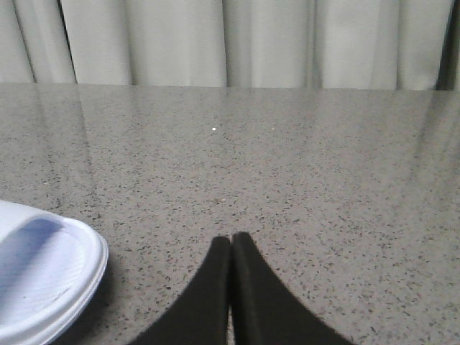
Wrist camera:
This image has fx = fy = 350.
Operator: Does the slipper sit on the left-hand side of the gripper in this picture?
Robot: Yes.
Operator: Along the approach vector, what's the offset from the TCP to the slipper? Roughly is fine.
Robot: Roughly 3 inches.
